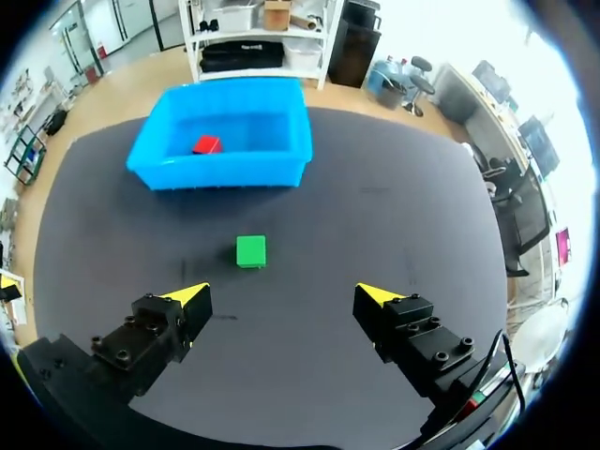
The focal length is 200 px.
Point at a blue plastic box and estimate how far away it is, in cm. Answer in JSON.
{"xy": [257, 116], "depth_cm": 30.6}
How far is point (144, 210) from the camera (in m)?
0.23
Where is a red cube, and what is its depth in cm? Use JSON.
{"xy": [209, 144], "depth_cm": 23.9}
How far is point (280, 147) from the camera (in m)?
0.28
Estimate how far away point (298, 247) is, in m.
0.23
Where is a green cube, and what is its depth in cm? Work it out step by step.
Location: (250, 253)
Edges: (251, 235), (251, 267)
Apparent size = 267 - 235 = 32 px
Actual size ≈ 3.3 cm
Depth = focal length * actual size / apparent size = 200 * 3.3 / 32 = 20.6 cm
